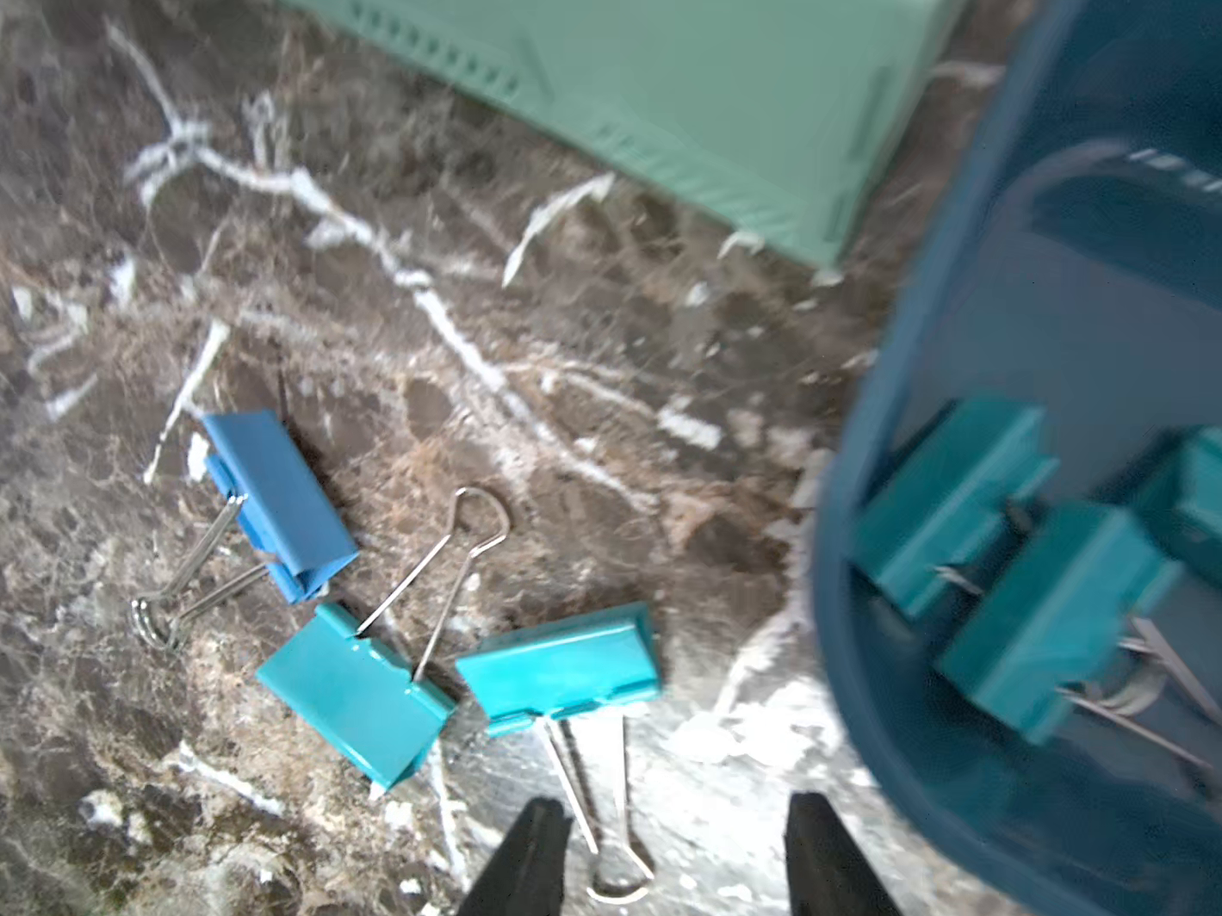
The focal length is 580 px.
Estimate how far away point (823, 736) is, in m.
0.16
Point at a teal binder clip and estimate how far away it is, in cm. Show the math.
Position in the image: (970, 476)
Opposite edges: (871, 581), (1038, 407)
Size in pixels = sqrt((1038 - 871)^2 + (581 - 407)^2) = 241 px
Actual size: about 5.3 cm
Distance = focal length * actual size / size in pixels = 580 * 5.3 / 241 = 12.8 cm
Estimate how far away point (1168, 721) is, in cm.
15.0
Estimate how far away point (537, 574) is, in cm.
17.3
